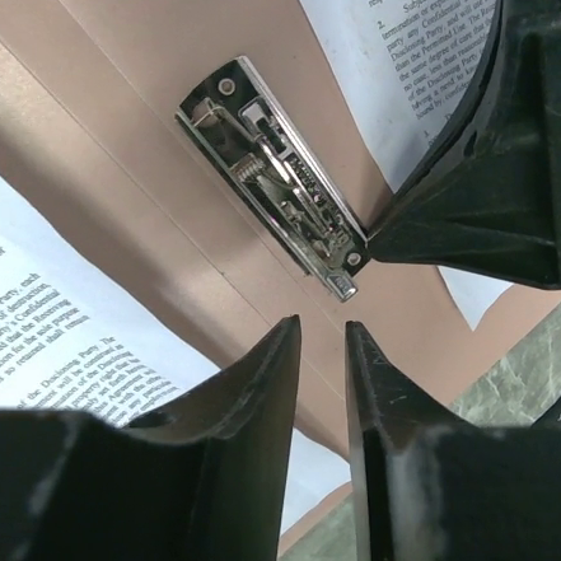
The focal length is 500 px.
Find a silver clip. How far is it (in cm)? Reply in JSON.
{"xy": [233, 116], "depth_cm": 17.5}
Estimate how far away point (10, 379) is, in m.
0.179
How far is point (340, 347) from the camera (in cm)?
23.2
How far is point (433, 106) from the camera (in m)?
0.207
